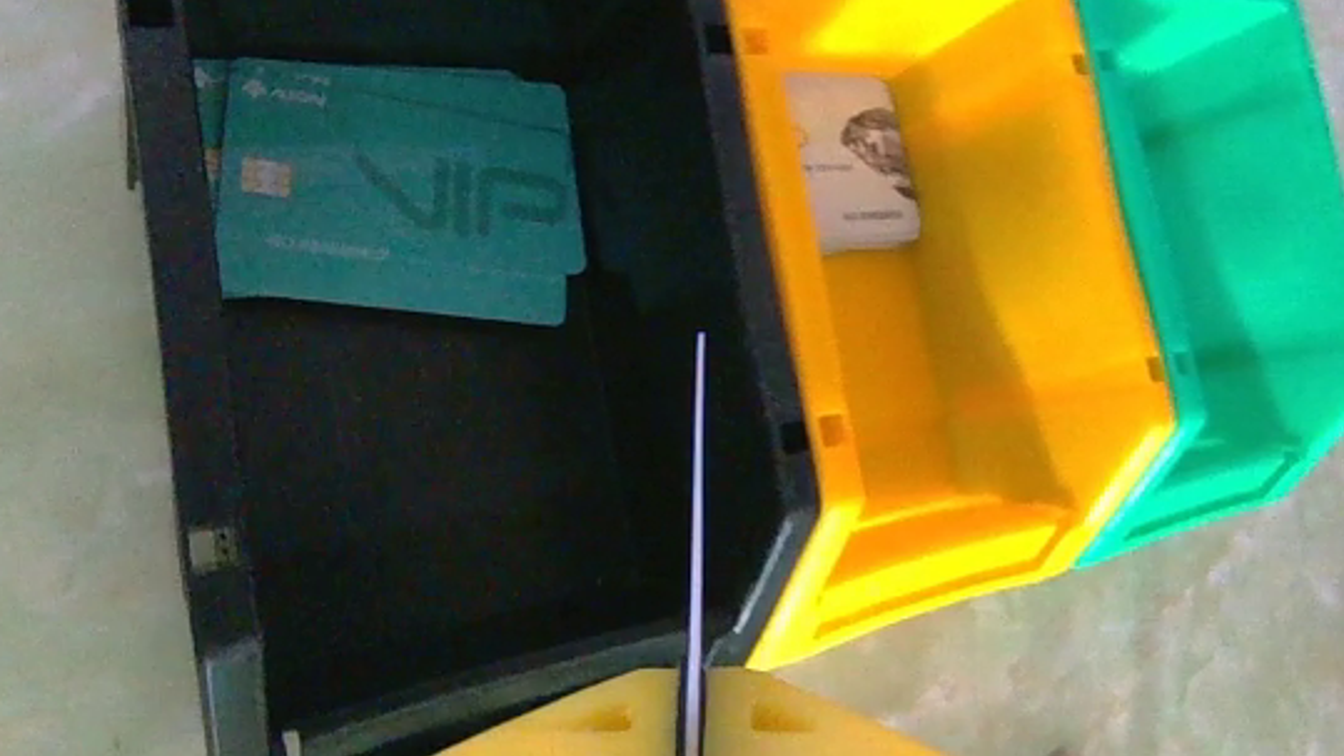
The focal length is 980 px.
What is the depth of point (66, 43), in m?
0.224
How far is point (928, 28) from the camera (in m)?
0.292
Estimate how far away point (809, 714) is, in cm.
8.0
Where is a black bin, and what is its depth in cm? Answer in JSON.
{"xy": [435, 507], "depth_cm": 24.1}
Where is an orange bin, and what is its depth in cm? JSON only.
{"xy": [988, 405], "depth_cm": 30.7}
